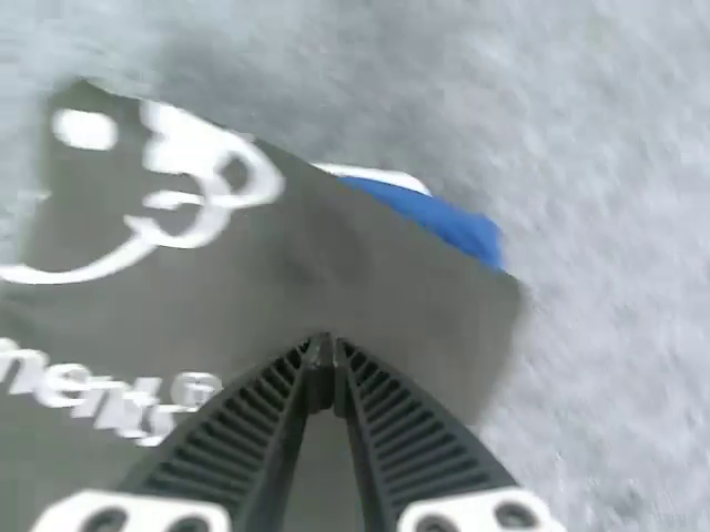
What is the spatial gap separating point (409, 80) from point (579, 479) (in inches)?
7.78

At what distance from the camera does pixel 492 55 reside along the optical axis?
0.233 m

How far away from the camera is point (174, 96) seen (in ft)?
0.714

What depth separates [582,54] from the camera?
237mm

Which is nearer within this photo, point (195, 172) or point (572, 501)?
point (195, 172)

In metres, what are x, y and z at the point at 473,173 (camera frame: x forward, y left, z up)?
(0.230, -0.049, 0.043)

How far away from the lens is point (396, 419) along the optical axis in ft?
0.329

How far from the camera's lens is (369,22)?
0.228 m

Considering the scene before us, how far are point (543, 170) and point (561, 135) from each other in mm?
19

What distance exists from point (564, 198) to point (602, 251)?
0.100ft

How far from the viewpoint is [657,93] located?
0.786 feet

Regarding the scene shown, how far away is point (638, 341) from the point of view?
234 millimetres

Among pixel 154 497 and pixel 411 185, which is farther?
pixel 411 185

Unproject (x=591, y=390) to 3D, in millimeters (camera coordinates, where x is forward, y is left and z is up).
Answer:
(231, -104, -57)

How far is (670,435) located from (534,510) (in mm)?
201

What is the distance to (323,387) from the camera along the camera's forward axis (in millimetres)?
122

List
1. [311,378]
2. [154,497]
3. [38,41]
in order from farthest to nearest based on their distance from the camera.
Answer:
[38,41] → [311,378] → [154,497]
